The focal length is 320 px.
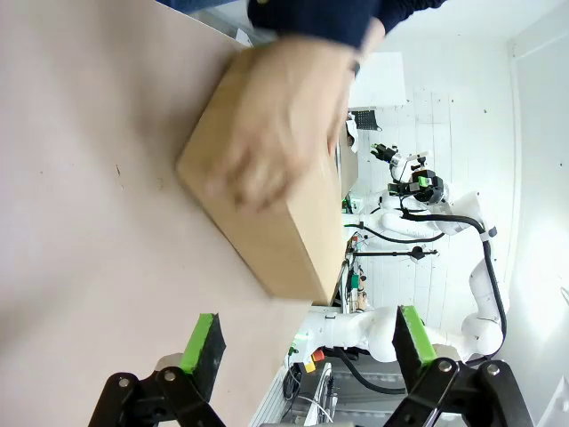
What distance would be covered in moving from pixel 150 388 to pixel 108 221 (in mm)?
173

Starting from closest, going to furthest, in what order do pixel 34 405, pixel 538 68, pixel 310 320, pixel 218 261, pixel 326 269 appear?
pixel 34 405
pixel 218 261
pixel 326 269
pixel 310 320
pixel 538 68

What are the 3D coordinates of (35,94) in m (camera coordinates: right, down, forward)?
(-0.163, -0.081, 0.155)

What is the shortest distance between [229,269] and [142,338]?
0.17 m

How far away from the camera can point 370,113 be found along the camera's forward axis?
2.44 meters

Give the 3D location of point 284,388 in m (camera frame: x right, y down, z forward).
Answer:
(-0.001, 0.611, 1.054)

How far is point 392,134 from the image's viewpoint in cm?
276.0

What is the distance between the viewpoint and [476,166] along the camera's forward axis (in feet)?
8.48

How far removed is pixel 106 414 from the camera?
0.236 feet

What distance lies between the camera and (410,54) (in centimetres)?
250.4

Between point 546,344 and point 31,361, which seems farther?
point 546,344

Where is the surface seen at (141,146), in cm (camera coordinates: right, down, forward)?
(-12.6, -6.3, 26.1)

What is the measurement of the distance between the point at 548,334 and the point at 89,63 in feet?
11.04

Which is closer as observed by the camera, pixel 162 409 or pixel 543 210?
pixel 162 409

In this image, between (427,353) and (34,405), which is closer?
(427,353)

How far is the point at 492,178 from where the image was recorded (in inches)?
100.62

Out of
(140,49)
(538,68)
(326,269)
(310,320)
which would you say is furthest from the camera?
(538,68)

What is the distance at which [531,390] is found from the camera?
2.17 metres

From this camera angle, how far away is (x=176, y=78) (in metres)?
0.30

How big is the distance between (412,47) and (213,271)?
2.92 m

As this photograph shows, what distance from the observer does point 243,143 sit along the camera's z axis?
24.3cm

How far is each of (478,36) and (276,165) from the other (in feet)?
10.12
